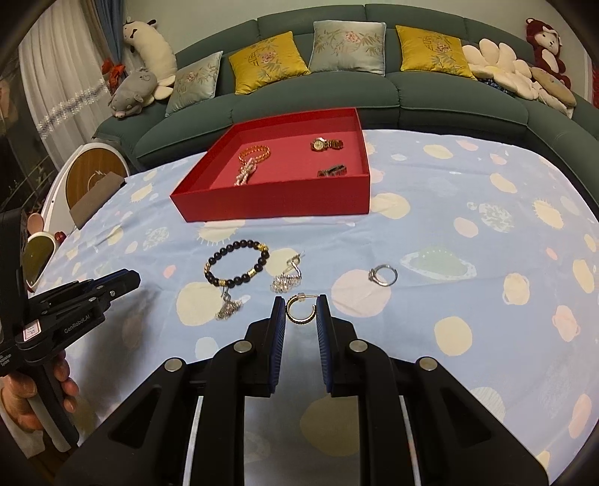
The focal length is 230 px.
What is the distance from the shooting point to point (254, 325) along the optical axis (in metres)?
0.10

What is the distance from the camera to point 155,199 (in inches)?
14.65

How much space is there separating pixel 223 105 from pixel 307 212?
0.99 meters

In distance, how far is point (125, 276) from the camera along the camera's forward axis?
6.60 inches

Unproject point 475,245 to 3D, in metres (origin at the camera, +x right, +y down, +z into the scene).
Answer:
(0.173, 0.003, 0.179)

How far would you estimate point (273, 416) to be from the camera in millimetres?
124

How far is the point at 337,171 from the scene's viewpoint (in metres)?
0.29

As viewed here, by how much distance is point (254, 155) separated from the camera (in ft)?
1.27

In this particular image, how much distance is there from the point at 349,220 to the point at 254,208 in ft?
0.34

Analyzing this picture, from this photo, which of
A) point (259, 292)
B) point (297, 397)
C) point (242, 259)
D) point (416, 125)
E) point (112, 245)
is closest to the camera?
point (297, 397)

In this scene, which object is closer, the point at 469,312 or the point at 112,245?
the point at 469,312

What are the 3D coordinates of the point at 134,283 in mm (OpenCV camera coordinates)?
(-159, 40, 177)

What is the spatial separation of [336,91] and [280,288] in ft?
2.81

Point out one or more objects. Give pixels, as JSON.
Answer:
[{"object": "silver ring", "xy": [383, 275]}]

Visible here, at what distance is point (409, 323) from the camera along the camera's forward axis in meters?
0.15

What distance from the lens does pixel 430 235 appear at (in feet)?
0.65

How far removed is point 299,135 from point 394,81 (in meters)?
0.72

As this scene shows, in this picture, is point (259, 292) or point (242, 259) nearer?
point (259, 292)
